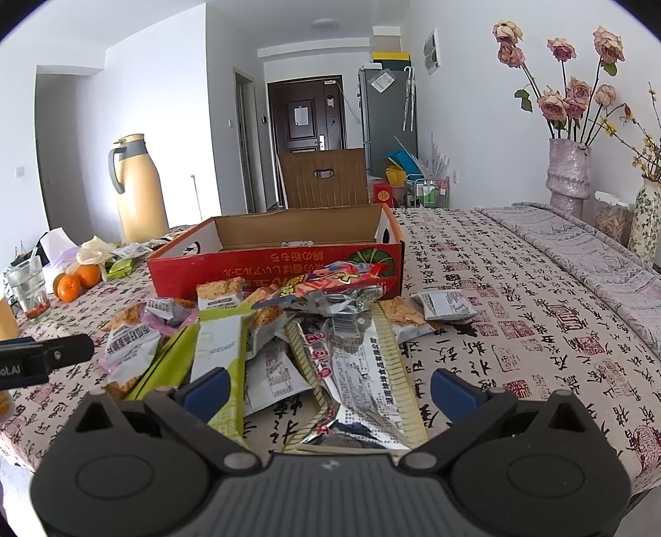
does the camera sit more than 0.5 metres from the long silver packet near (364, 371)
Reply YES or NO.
NO
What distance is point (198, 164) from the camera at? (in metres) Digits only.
2.59
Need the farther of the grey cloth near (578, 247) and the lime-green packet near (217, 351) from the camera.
grey cloth
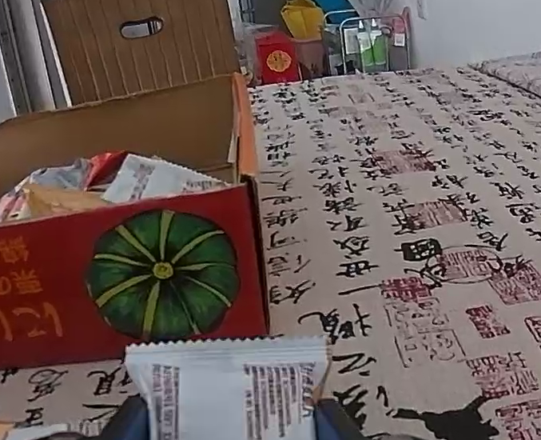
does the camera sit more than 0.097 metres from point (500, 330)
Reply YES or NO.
YES
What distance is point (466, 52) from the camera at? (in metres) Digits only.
1.59
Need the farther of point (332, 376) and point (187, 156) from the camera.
point (187, 156)
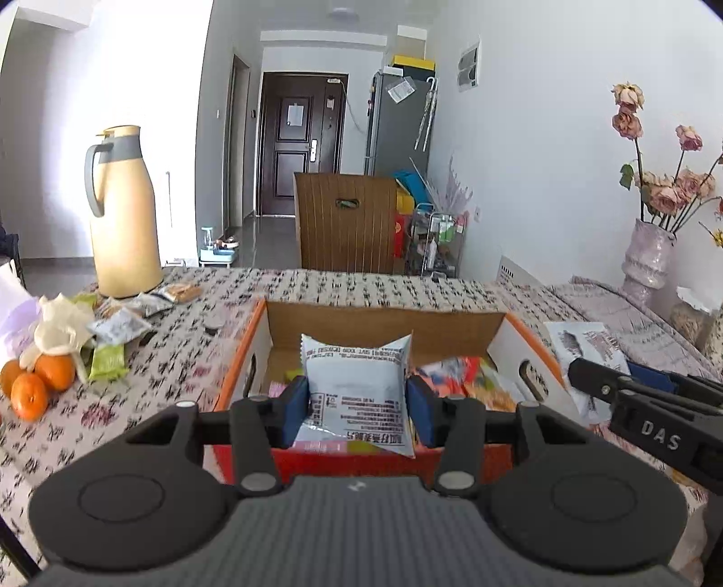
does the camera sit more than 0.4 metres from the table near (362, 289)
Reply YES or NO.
YES
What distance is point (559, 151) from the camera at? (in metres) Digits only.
1.12
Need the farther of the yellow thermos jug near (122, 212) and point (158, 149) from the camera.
point (158, 149)
